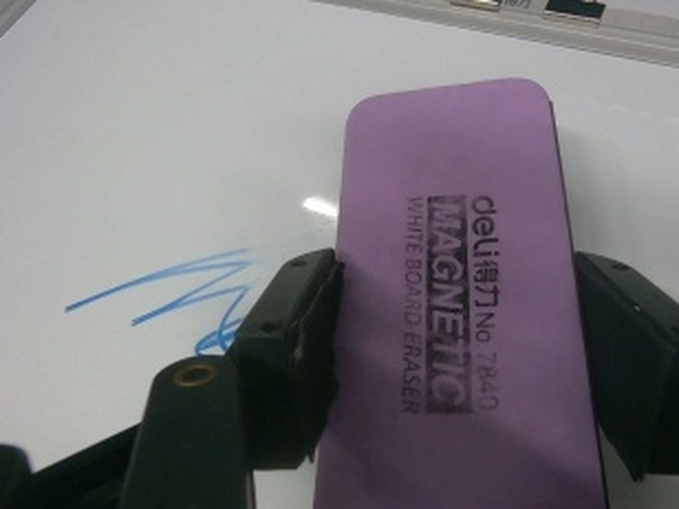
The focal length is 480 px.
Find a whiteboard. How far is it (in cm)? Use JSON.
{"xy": [142, 122], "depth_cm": 17.5}
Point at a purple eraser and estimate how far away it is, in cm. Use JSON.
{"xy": [459, 448], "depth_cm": 7.5}
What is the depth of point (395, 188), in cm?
9.4
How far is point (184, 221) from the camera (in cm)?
15.2
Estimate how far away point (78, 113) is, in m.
0.184
